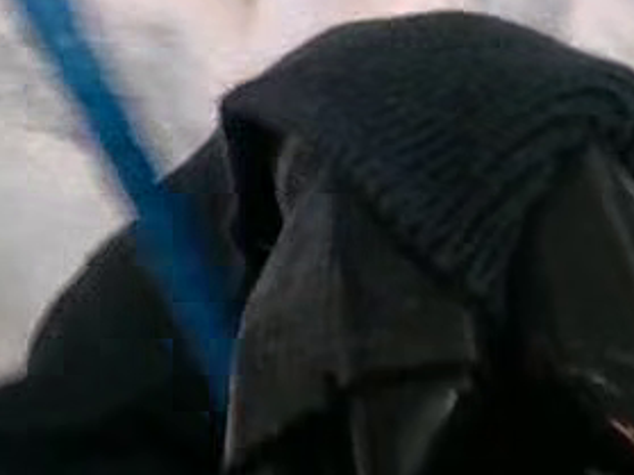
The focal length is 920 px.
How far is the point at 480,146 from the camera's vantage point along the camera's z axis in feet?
0.228

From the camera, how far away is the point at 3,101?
83.8 centimetres

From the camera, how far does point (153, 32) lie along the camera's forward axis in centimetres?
89.2

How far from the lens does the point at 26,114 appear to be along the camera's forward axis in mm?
844

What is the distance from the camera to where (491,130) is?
2.77 inches

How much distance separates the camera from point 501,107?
72mm

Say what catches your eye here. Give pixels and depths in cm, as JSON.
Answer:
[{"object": "knitted cloth", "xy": [469, 135], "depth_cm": 7.1}]

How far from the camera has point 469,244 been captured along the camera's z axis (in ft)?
0.217

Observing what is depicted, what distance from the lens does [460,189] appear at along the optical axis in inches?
2.66

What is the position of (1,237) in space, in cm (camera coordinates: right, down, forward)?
(-27.5, -0.1, 81.9)
